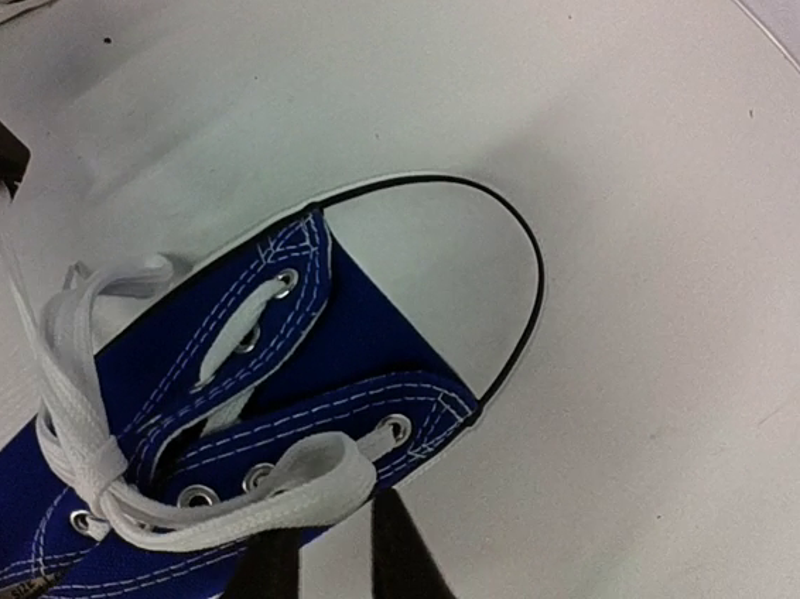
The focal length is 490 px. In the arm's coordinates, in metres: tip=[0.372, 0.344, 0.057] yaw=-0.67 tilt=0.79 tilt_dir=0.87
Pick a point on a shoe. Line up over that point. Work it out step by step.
Shoe: pixel (293, 379)
Spot straight below the gripper: (348, 504)
Gap right in the picture ≈ -0.012 m
Gap up in the picture ≈ 0.028 m
Picture right, in the arm's axes = (cos(yaw), sin(yaw)) = (cos(-0.67), sin(-0.67)) = (0.784, -0.621)
Picture up, in the arm's axes = (-sin(yaw), cos(yaw)) = (0.621, 0.784)
Move = gap right * picture right + gap up * picture up = -0.012 * (0.784, -0.621) + 0.028 * (0.621, 0.784) = (0.008, 0.029) m
Target = tip + move = (0.372, 0.344) + (0.008, 0.029) = (0.380, 0.373) m
Length of the move = sqrt(0.008^2 + 0.029^2) = 0.030 m
Lined up already (within 0.02 m)? 0.030 >= 0.02, so no
